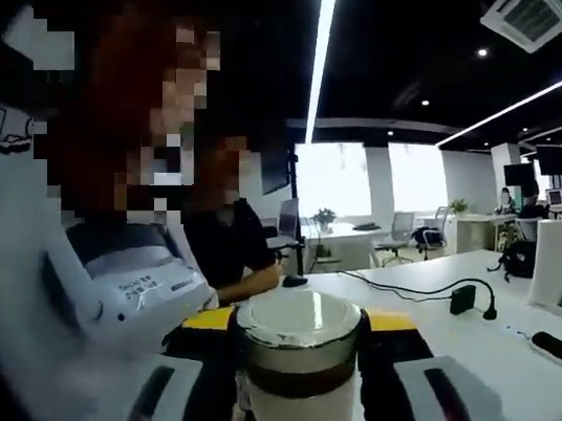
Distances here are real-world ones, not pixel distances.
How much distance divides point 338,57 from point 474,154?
15.612 ft

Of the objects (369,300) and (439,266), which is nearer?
(369,300)

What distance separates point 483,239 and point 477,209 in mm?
2258

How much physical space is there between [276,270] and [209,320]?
29.11 inches

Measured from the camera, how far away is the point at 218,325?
84 millimetres

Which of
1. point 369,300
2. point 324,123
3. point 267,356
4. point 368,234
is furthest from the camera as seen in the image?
point 324,123

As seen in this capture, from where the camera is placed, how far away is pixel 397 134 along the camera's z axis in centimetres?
471.5

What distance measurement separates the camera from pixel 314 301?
10.4 centimetres

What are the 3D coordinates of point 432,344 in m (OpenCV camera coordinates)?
(0.281, 0.255, 0.287)

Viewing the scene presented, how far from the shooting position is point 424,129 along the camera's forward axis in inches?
162.02

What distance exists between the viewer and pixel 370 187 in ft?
15.821

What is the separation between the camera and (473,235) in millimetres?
2612

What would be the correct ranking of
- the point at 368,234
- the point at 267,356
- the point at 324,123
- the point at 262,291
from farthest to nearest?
the point at 324,123 → the point at 368,234 → the point at 262,291 → the point at 267,356

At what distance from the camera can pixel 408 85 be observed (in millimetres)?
2750

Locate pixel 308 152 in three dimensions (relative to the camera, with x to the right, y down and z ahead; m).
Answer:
(0.631, -1.345, 4.956)

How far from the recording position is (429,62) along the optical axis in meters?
2.036

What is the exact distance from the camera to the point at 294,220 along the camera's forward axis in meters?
1.260

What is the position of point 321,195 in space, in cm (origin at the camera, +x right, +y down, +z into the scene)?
(88.9, -33.8, 482.0)

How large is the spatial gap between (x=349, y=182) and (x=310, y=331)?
5.071 meters

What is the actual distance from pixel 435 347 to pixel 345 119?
4663mm

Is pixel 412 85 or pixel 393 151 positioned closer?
pixel 412 85

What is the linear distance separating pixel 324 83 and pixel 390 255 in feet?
10.044

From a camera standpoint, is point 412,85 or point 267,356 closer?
point 267,356
